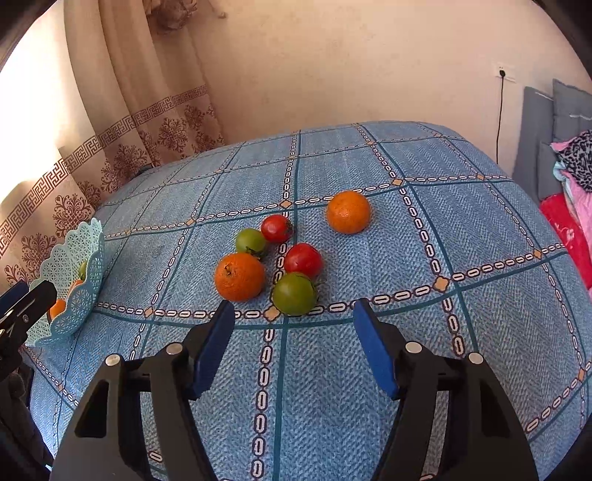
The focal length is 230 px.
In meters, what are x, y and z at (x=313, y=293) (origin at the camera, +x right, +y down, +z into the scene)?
(0.013, 0.032, 0.145)

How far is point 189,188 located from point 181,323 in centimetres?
24.0

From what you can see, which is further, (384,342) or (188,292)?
(188,292)

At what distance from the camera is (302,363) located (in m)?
0.13

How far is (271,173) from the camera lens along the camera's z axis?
1.002 feet

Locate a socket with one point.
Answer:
[501, 74]

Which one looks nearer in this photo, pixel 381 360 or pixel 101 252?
pixel 381 360

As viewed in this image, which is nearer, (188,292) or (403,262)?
(403,262)

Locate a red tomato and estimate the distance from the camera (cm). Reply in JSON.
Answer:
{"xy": [303, 260], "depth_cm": 16.2}

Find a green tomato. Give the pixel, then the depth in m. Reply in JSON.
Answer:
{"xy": [294, 293], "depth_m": 0.142}

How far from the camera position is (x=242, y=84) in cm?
84.5

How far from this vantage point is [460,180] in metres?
0.21

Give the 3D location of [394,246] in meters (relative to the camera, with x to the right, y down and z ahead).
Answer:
(0.082, 0.002, 0.174)

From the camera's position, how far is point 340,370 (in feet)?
0.40

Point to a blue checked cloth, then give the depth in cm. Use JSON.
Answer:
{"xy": [333, 370], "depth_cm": 12.2}

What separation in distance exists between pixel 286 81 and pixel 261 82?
0.12 m

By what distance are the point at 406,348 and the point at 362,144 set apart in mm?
322

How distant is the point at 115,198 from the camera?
16.28 inches

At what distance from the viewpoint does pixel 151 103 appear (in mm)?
553

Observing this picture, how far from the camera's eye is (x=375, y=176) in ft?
0.80
